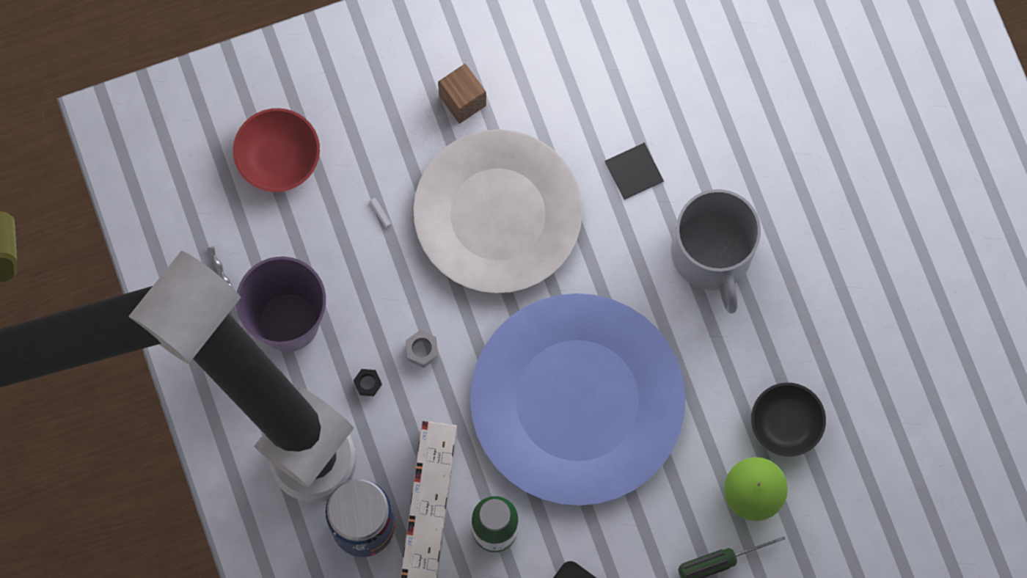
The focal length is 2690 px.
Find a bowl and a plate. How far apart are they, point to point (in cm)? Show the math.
Bowl: pixel (788, 419), depth ≈ 278.5 cm
Plate: pixel (497, 210), depth ≈ 283.2 cm
Difference in the image plane ≈ 37.2 cm
Depth difference = 283.2 − 278.5 = 4.7 cm
Distance = √(difference in the image plane² + depth difference²) = √(37.2² + 4.7²) = 37.5 cm
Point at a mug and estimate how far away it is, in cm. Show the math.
Pixel: (716, 242)
Edge pixels: (699, 287), (731, 191)
Size in the image = √((731 − 699)² + (287 − 191)²) = 101 px
Actual size ≈ 10.7 cm
Depth = focal length × actual size ÷ size in the image = 2690 × 10.7 ÷ 101 = 285.0 cm
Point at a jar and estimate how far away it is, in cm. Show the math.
Pixel: (360, 518)
Edge pixels: (329, 528), (391, 507)
Size in the image = √((391 − 329)² + (528 − 507)²) = 65 px
Actual size ≈ 6.3 cm
Depth = focal length × actual size ÷ size in the image = 2690 × 6.3 ÷ 65 = 260.7 cm
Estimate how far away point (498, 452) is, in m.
2.766
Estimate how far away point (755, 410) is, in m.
2.771
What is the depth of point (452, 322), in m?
2.809
